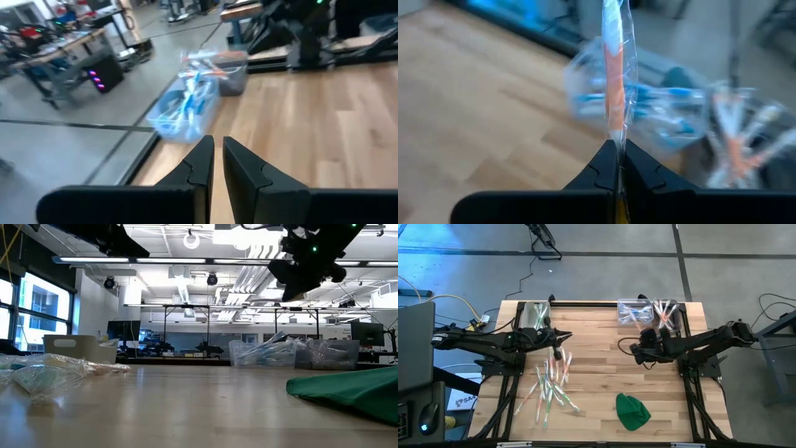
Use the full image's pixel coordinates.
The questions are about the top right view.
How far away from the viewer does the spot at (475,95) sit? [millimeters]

316

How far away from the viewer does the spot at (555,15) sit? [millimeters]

2086

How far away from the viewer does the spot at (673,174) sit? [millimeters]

67

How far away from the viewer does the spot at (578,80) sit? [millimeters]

346

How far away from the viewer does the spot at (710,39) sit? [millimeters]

2566

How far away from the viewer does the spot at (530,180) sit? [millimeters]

255

